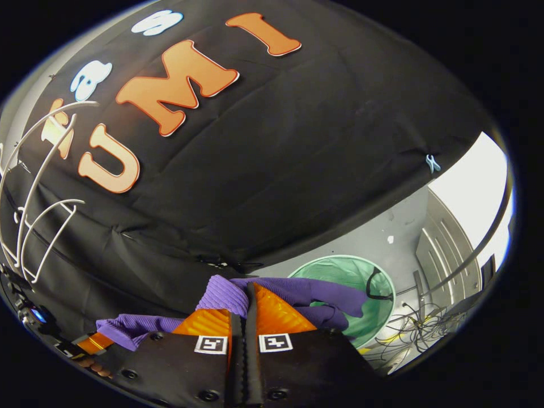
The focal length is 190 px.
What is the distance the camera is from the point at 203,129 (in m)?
0.573

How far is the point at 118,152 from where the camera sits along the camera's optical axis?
495 millimetres

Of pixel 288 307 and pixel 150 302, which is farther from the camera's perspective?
pixel 150 302

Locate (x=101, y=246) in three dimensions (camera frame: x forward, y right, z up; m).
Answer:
(0.698, -0.988, -0.285)

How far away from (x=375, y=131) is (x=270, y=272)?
1265 mm

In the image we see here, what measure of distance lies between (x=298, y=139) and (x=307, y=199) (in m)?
0.351

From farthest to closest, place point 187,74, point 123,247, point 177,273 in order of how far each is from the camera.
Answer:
1. point 177,273
2. point 123,247
3. point 187,74

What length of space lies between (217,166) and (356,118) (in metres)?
0.648

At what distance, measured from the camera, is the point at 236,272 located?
1.253 meters

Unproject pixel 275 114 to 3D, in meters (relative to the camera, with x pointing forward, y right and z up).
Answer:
(0.605, 0.027, 0.376)

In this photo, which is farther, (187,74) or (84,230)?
(84,230)

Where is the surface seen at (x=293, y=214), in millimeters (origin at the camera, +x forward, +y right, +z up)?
(960, 117, -62)

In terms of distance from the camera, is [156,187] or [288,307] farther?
[156,187]

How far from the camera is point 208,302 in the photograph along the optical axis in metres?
0.104

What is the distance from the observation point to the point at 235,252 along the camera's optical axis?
1092 millimetres

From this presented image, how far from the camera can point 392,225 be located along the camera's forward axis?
2.987ft

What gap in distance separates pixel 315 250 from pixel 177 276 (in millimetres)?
942

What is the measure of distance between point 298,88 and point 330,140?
0.280 m

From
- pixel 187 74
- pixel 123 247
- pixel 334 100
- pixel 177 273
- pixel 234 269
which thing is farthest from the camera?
pixel 234 269

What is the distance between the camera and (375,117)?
65.8 centimetres

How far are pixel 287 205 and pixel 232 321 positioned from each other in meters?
0.831

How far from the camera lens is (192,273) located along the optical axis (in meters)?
1.031

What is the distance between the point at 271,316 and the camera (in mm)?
94
